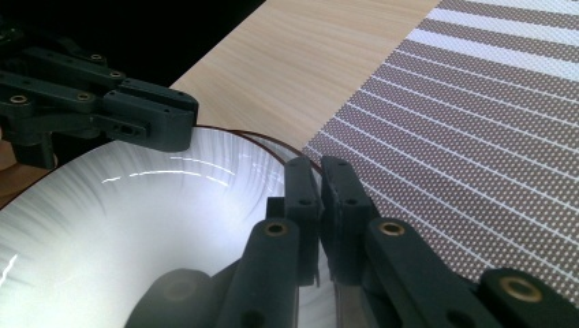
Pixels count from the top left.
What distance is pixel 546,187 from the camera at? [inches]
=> approx. 4.9in
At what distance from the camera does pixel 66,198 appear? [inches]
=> approx. 6.6in
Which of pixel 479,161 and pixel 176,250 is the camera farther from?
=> pixel 176,250
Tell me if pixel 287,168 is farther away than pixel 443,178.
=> nope
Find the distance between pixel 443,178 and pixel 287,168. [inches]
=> approx. 3.5in
